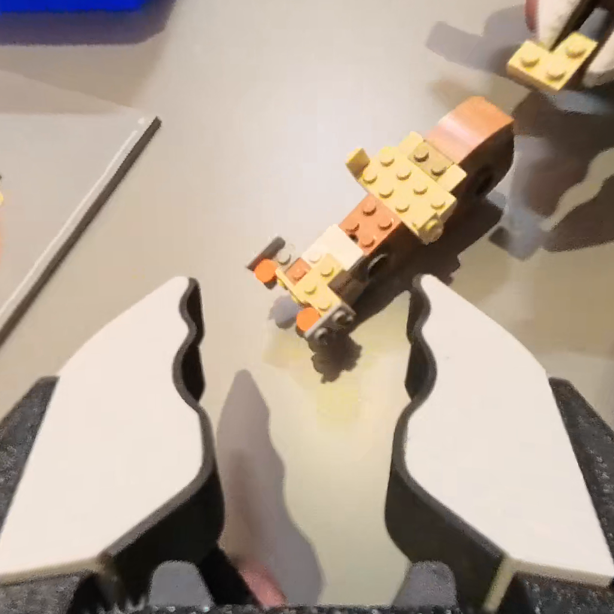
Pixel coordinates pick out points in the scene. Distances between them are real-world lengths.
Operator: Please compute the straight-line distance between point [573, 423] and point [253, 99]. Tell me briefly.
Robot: Around 21.6 centimetres.
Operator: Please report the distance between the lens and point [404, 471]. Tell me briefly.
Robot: I'd say 7.1 centimetres.
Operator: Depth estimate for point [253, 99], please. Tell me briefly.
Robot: 24.3 centimetres, roughly.
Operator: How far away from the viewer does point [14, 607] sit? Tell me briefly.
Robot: Close to 5.5 centimetres.
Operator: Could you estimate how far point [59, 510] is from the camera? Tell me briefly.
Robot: It's roughly 6.6 centimetres from the lens.
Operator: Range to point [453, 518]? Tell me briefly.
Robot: Approximately 6.5 centimetres.
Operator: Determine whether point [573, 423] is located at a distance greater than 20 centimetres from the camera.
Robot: No.
